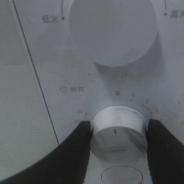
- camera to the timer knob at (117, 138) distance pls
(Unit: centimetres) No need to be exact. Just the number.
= 11
